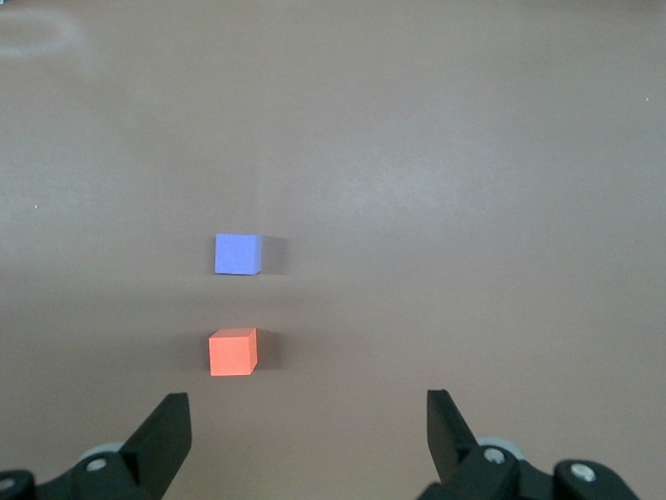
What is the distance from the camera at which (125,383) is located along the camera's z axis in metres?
0.691

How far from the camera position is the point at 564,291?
678 millimetres

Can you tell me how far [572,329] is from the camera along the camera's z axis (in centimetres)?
68.2

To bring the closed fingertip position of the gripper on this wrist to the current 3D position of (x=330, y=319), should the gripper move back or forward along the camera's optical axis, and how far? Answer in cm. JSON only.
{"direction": "forward", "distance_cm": 51.9}

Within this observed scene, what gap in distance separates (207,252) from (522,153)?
1.805 ft

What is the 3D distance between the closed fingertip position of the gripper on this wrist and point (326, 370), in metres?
0.544

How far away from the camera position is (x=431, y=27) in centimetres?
65.1

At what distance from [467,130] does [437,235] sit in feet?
0.590

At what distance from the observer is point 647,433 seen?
693 mm

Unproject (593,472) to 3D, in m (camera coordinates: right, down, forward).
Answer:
(0.060, 0.051, 0.093)

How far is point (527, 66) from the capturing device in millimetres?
654

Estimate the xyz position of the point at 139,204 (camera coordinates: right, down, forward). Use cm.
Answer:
(-32.8, -7.9, 67.1)

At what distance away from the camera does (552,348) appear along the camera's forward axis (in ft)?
2.244

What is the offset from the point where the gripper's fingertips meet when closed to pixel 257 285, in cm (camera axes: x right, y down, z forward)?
(-12.1, -0.2, 51.6)

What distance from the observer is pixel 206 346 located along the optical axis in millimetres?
686

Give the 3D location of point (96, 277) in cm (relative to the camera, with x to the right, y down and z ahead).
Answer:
(-40.7, 4.4, 68.0)

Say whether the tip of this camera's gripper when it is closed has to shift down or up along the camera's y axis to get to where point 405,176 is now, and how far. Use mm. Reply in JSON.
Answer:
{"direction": "up", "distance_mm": 184}

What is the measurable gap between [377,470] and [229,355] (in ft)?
1.090

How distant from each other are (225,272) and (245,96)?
29.0cm

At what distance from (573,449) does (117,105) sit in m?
0.974

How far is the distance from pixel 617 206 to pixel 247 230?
2.039 ft

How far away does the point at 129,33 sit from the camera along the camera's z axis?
0.654 m
